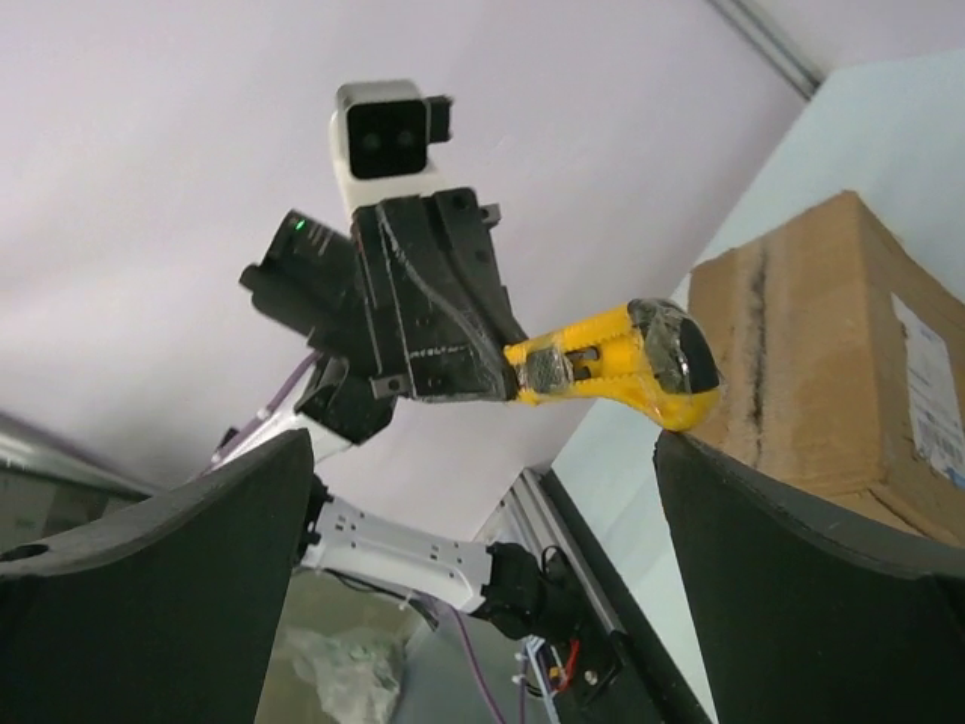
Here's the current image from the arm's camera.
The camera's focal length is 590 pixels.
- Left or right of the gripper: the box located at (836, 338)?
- Right
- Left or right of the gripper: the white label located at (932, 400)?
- Right
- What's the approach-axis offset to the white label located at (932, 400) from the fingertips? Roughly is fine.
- 0.15 meters
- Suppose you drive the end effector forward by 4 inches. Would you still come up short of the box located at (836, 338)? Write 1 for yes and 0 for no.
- 1
